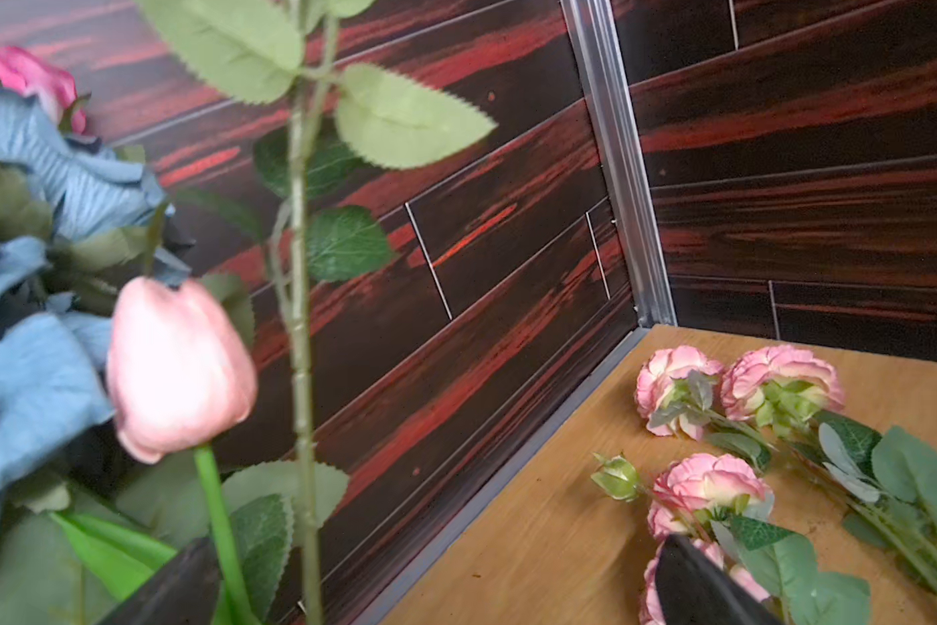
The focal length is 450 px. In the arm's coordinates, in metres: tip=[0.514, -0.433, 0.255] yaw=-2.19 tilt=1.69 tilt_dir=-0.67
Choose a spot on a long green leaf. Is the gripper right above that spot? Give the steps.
Long green leaf: at (222, 26)
Spot straight below the gripper: below the picture
Offset right in the picture ≈ -0.011 m
Offset up in the picture ≈ 0.060 m
Picture right, in the arm's axes = (cos(yaw), sin(yaw)) = (cos(-2.19), sin(-2.19)) = (-0.580, -0.814)
Picture up, in the arm's axes = (-sin(yaw), cos(yaw)) = (0.814, -0.580)
Move = offset right × picture right + offset up × picture up = -0.011 × (-0.580, -0.814) + 0.060 × (0.814, -0.580) = (0.055, -0.026) m
Target = tip + move = (0.514, -0.433) + (0.055, -0.026) = (0.569, -0.459) m
Distance to move = √(0.055² + (-0.026)²) = 0.061 m
Lined up (within 0.02 m)? 0.061 ≥ 0.02, so no
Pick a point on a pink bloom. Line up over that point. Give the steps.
Pink bloom: at (182, 370)
Spot straight below the gripper: below the picture
Offset right in the picture ≈ -0.045 m
Offset up in the picture ≈ 0.026 m
Picture right, in the arm's axes = (cos(yaw), sin(yaw)) = (cos(-2.19), sin(-2.19)) = (-0.580, -0.814)
Picture up, in the arm's axes = (-sin(yaw), cos(yaw)) = (0.814, -0.580)
Move = offset right × picture right + offset up × picture up = -0.045 × (-0.580, -0.814) + 0.026 × (0.814, -0.580) = (0.047, 0.022) m
Target = tip + move = (0.514, -0.433) + (0.047, 0.022) = (0.561, -0.411) m
Distance to move = √(0.047² + 0.022²) = 0.052 m
Lined up already (within 0.02 m)? 0.052 ≥ 0.02, so no
